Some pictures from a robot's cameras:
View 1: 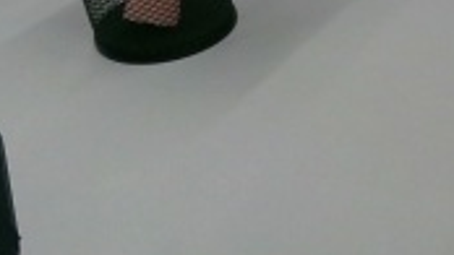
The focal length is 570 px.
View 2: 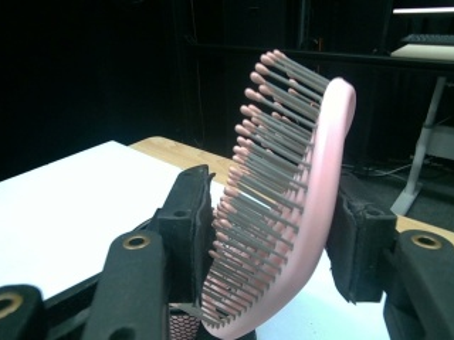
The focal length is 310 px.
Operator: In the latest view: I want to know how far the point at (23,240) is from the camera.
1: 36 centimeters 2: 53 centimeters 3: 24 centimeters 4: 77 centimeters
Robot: 1
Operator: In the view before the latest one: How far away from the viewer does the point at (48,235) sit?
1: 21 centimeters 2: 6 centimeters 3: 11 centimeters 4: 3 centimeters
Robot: 1
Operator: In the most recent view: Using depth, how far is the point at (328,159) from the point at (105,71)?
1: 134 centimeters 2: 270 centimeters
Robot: 1
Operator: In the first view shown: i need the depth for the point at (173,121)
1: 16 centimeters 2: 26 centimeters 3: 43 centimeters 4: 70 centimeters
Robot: 2
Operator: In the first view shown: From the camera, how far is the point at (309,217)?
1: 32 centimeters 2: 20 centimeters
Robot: 2
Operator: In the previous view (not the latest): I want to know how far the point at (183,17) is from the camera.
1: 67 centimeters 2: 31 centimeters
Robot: 2
